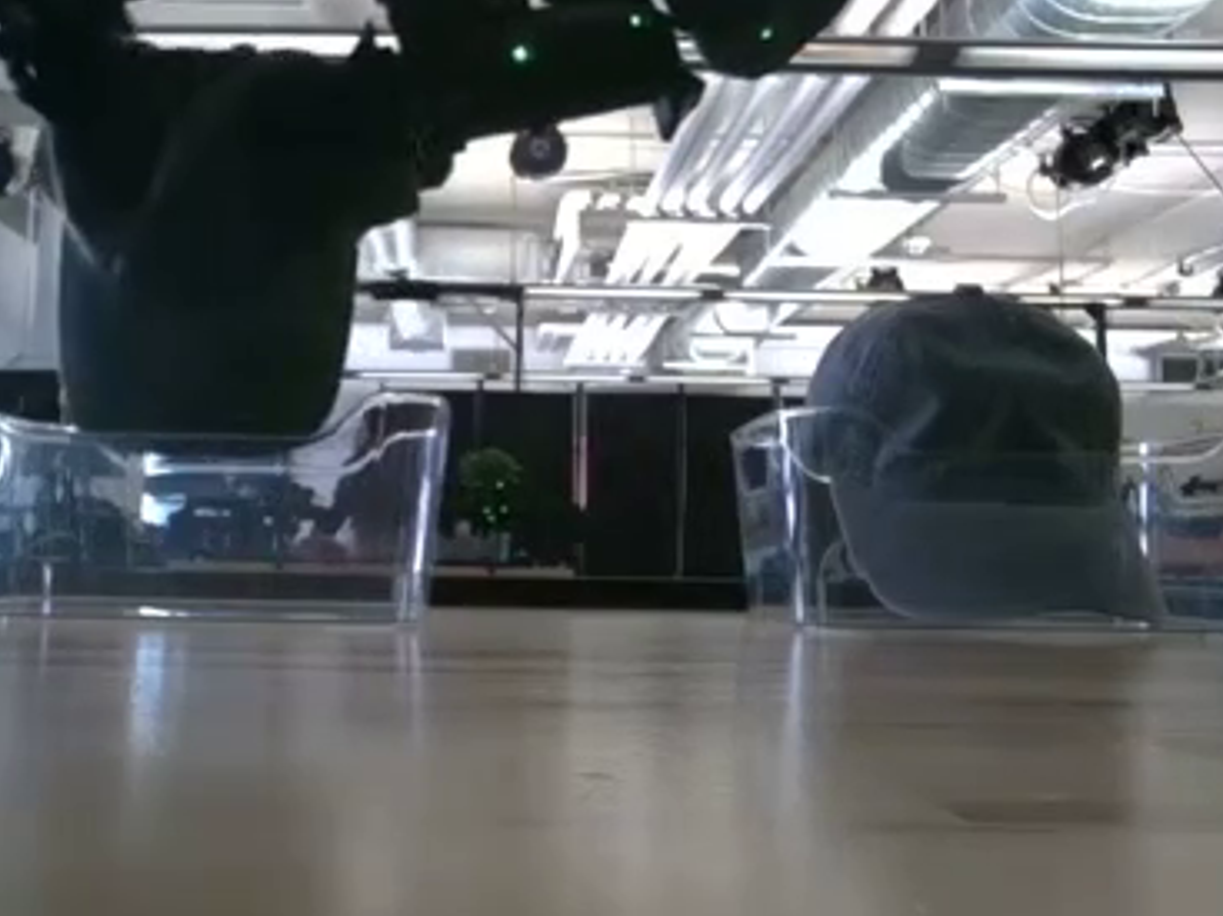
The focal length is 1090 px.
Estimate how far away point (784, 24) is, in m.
0.518
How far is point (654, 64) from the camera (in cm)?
53.6
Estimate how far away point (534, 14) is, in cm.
53.5
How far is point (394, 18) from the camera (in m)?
0.461
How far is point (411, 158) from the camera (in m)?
0.641
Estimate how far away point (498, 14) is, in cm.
53.8
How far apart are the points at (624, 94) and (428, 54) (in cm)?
12.8
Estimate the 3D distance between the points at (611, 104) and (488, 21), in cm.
7.4
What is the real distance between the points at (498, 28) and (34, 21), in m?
0.218
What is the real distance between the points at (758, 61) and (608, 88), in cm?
7.5
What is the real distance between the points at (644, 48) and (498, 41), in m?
0.072
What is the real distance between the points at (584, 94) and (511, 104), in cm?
3.7
